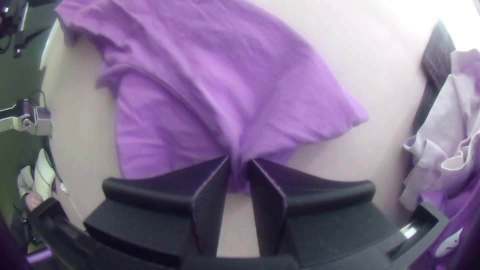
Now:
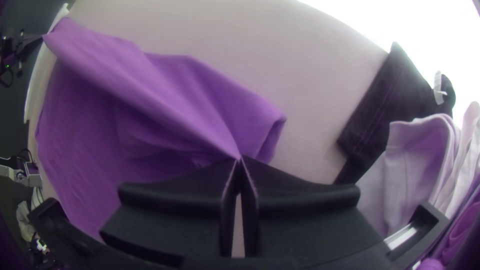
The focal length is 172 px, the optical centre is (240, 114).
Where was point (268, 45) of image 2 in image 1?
out of view
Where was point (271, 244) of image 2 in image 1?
on the gripper
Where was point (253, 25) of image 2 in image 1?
out of view
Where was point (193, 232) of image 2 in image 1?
on the gripper
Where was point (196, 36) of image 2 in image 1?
out of view
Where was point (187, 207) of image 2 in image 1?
on the gripper
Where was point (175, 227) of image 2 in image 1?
on the gripper
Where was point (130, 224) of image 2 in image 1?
on the gripper
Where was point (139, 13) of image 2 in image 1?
out of view
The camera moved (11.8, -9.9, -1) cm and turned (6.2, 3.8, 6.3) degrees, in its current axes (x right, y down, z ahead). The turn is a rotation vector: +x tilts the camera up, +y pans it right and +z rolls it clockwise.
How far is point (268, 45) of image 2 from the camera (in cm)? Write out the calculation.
Same point in image 1: out of view, so can't triangulate
Depth by eye ≈ 16.8 cm
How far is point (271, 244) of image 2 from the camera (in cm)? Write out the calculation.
Same point in image 1: it moves with the camera, so can't triangulate
Depth by eye ≈ 2.9 cm
